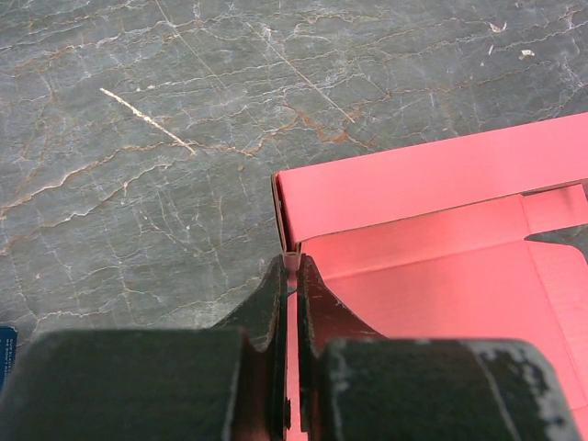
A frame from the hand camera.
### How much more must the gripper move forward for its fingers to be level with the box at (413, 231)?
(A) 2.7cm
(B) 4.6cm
A

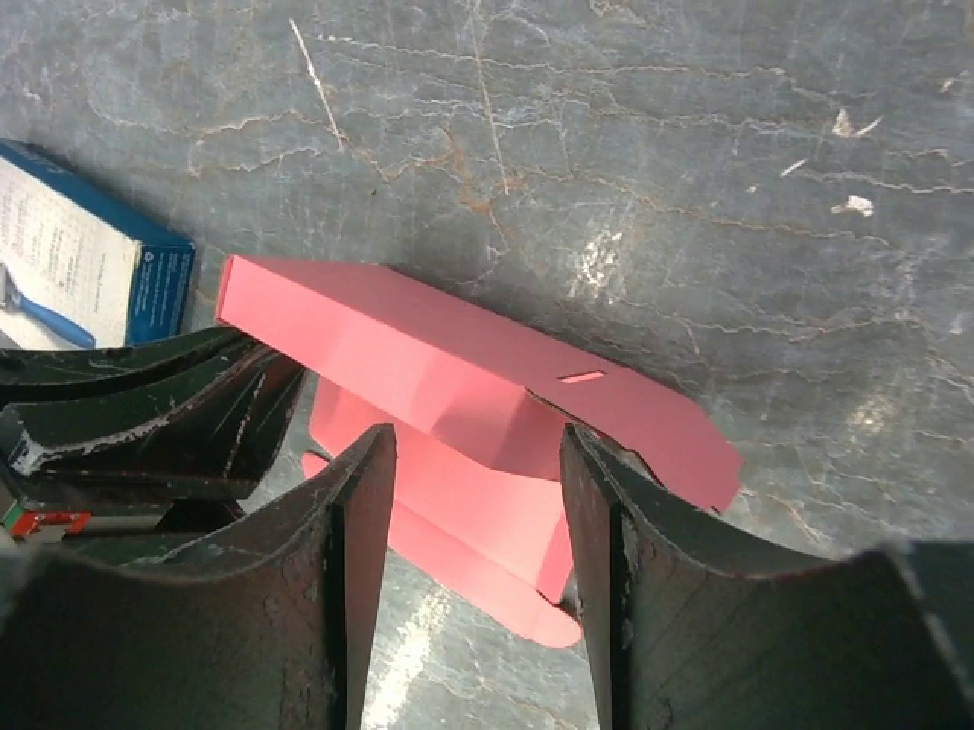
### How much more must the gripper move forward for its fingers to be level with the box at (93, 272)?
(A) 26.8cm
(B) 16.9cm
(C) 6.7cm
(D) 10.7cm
B

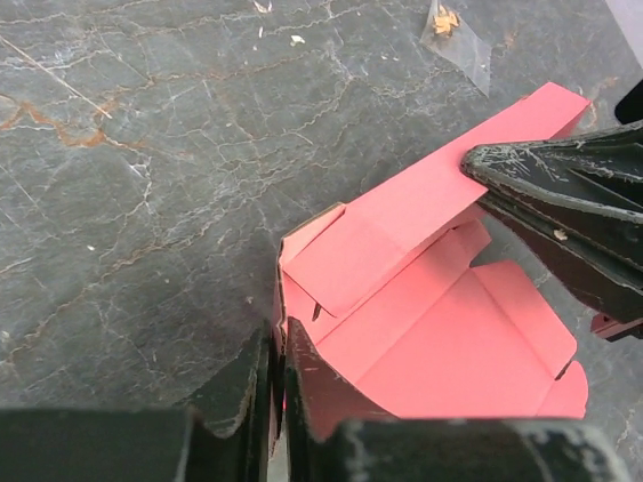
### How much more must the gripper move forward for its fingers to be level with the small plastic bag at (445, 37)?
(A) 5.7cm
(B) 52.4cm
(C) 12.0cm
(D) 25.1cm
D

